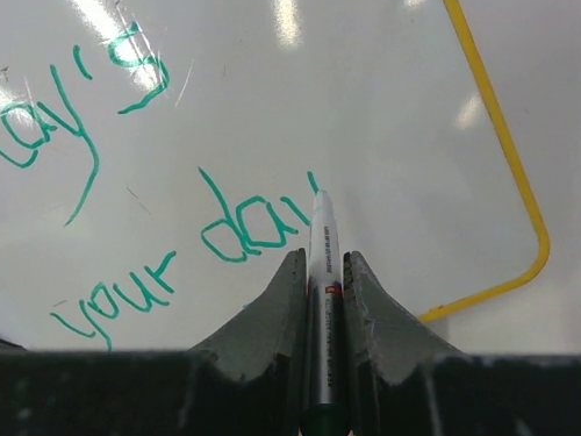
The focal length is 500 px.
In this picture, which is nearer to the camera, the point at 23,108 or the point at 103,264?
the point at 23,108

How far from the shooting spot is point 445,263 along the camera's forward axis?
0.907ft

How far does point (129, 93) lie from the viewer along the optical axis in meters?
0.263

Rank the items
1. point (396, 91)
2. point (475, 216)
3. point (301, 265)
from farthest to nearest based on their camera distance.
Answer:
point (475, 216)
point (396, 91)
point (301, 265)

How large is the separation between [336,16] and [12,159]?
194mm

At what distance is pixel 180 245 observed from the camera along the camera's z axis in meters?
0.298

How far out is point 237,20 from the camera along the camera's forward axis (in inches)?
9.42

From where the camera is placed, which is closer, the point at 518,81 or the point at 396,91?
the point at 396,91

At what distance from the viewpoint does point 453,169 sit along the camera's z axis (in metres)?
0.256

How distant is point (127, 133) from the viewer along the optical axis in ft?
0.895

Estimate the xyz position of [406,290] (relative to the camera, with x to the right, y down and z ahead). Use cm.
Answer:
(6.7, 4.1, 28.6)

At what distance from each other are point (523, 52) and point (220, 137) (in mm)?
259

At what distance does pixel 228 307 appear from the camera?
309 millimetres

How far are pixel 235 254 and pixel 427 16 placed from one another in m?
0.163

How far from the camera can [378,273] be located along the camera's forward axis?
28.4cm

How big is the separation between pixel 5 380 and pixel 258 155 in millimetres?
237

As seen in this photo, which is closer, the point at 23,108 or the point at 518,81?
the point at 23,108

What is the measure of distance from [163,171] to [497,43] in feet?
0.931

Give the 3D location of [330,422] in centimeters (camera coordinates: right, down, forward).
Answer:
(0.7, 3.5, 8.7)

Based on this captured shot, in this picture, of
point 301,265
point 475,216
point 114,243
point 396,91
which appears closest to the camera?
point 301,265

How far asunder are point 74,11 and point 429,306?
0.242 metres

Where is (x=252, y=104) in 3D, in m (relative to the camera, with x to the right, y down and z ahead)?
(-0.018, -0.058, 0.256)

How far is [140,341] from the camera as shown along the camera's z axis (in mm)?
330
